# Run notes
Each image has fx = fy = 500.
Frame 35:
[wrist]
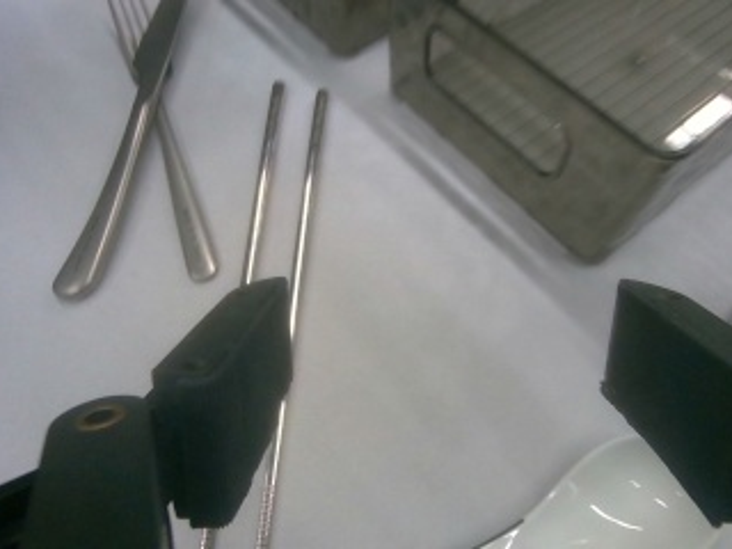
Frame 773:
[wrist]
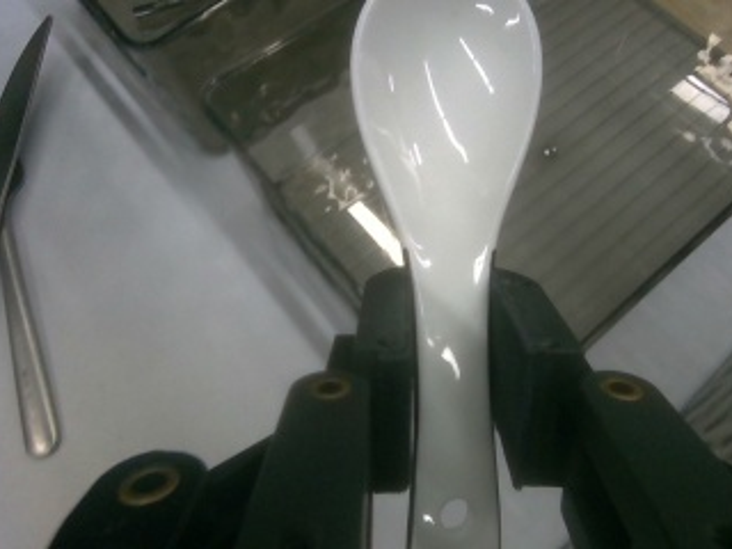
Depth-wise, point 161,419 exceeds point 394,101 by 13 cm.
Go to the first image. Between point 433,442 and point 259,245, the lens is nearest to point 433,442.
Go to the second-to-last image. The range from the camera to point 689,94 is 26 cm.
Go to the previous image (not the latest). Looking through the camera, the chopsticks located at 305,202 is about 24 cm away.
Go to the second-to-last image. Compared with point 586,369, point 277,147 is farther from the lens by 6 cm.
